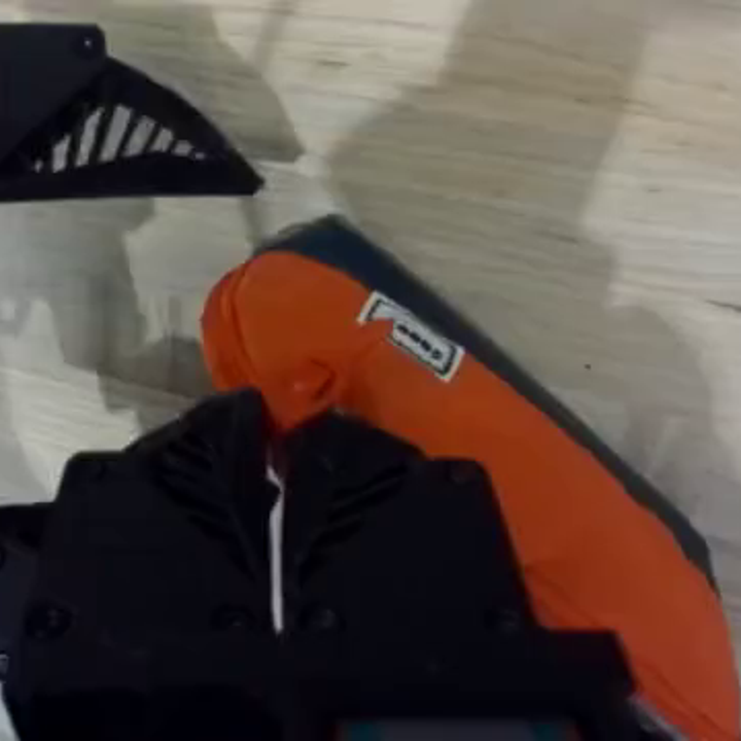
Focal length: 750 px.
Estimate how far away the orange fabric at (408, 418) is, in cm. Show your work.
Actual span ≈ 19.8 cm
Edge pixels: (223, 281), (733, 660)
Span in the image = √((733 − 223)² + (660 − 281)²) = 635 px
Distance = focal length × actual span ÷ span in the image = 750 × 19.8 ÷ 635 = 23.4 cm
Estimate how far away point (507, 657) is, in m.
0.10
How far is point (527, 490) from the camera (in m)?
0.23
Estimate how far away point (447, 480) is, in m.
0.14
